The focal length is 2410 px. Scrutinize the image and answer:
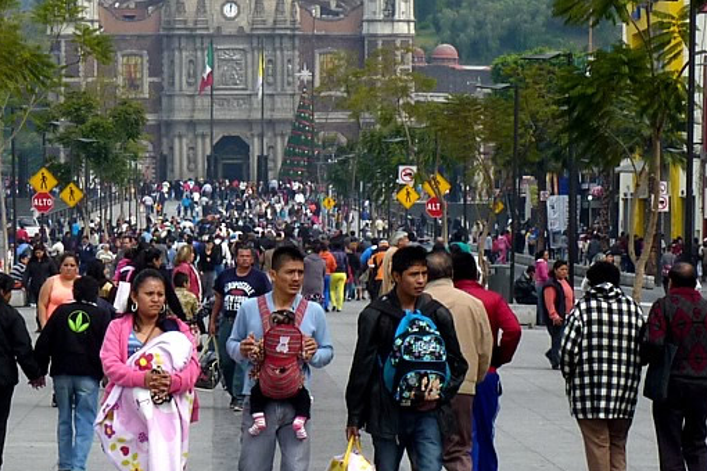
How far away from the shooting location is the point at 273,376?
1188cm

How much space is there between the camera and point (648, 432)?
21.0m

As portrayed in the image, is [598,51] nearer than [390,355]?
No

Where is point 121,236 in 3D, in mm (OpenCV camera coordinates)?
(-5386, 15, 55851)

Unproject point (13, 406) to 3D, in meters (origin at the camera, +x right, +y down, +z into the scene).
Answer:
(-3.34, 1.68, 23.58)

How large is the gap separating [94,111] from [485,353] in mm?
66618

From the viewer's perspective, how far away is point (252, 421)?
11972 millimetres

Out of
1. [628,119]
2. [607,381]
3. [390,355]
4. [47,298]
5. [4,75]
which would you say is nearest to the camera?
[390,355]

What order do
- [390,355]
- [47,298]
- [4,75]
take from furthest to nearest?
[4,75] > [47,298] > [390,355]

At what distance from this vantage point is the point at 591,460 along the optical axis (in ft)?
47.0

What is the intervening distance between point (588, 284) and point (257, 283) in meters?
8.13

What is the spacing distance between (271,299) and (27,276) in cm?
2454

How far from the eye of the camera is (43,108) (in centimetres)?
7458

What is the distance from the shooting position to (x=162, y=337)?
12.2 meters

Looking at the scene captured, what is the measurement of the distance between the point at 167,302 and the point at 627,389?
10.1 ft

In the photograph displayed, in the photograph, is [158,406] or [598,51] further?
[598,51]

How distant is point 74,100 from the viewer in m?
75.2

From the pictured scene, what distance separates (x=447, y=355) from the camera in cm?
1194

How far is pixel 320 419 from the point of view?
22.0m

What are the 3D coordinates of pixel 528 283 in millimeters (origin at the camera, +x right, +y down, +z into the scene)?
(3322, 908, 45884)

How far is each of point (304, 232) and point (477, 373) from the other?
5001cm

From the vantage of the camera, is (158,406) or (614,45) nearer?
(158,406)

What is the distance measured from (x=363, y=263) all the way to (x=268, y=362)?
4073 centimetres
